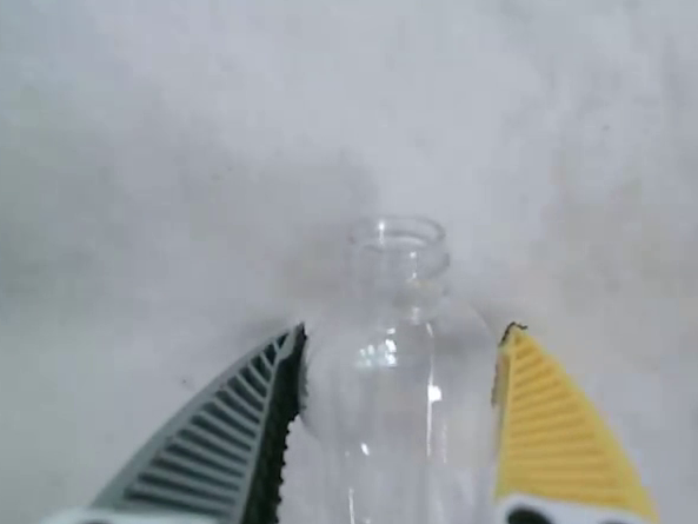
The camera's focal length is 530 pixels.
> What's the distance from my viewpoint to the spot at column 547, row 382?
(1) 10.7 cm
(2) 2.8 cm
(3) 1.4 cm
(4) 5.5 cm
1
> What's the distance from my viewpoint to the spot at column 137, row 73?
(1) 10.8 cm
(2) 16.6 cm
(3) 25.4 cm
1
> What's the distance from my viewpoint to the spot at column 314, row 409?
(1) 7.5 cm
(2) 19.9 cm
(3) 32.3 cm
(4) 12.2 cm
4
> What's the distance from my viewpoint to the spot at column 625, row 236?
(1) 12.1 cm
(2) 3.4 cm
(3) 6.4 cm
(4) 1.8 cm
1
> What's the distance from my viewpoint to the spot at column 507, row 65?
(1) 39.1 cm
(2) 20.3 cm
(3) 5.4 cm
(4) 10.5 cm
4
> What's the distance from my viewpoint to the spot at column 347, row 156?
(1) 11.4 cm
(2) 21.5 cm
1
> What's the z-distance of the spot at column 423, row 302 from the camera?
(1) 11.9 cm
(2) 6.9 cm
1
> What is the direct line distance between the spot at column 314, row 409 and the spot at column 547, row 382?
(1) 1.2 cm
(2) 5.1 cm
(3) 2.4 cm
2
